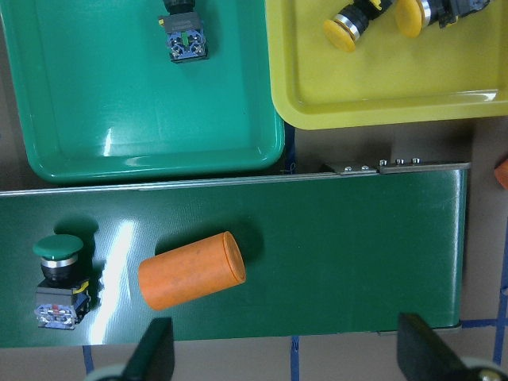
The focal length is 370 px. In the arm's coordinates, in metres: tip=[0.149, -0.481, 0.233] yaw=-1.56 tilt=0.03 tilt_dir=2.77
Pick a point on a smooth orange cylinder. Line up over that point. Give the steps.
Smooth orange cylinder: at (207, 266)
Spot straight below the gripper: (271, 228)
Gap right in the picture ~ -0.054 m
Gap up in the picture ~ -0.023 m
Picture right, in the arm's axes = (cos(yaw), sin(yaw)) = (cos(-1.56), sin(-1.56)) = (0.011, -1.000)
Picture up, in the arm's axes = (-sin(yaw), cos(yaw)) = (1.000, 0.011)
Move = gap right * picture right + gap up * picture up = -0.054 * (0.011, -1.000) + (-0.023) * (1.000, 0.011) = (-0.024, 0.054) m
Goal = tip + move = (0.149, -0.481) + (-0.024, 0.054) = (0.125, -0.427) m
Length of the move = sqrt((-0.024)**2 + 0.054**2) = 0.059 m
Lined up before the move (within 0.02 m)? 0.059 >= 0.02, so no
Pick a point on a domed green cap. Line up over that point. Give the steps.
Domed green cap: at (53, 248)
Spot straight below the gripper: (271, 228)
Gap right in the picture ~ -0.189 m
Gap up in the picture ~ -0.010 m
Picture right, in the arm's axes = (cos(yaw), sin(yaw)) = (cos(-1.56), sin(-1.56)) = (0.011, -1.000)
Picture up, in the arm's axes = (-sin(yaw), cos(yaw)) = (1.000, 0.011)
Move = gap right * picture right + gap up * picture up = -0.189 * (0.011, -1.000) + (-0.010) * (1.000, 0.011) = (-0.012, 0.189) m
Goal = tip + move = (0.149, -0.481) + (-0.012, 0.189) = (0.137, -0.292) m
Length of the move = sqrt((-0.012)**2 + 0.189**2) = 0.189 m
Lined up before the move (within 0.02 m)? 0.189 >= 0.02, so no
